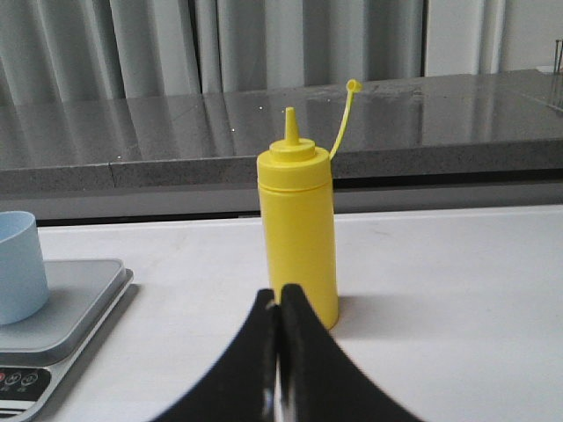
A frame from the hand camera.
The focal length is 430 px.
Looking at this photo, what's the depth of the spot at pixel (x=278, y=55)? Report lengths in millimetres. Roughly 1199 millimetres.
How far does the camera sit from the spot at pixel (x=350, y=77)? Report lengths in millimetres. Roughly 1199 millimetres.
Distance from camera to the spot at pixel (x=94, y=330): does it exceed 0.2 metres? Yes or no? Yes.
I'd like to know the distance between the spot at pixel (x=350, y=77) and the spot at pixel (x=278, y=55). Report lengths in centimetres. Roughly 20.8 centimetres.
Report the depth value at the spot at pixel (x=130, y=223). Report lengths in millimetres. Roughly 680 millimetres.
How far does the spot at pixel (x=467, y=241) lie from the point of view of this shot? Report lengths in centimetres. Roughly 54.1 centimetres.
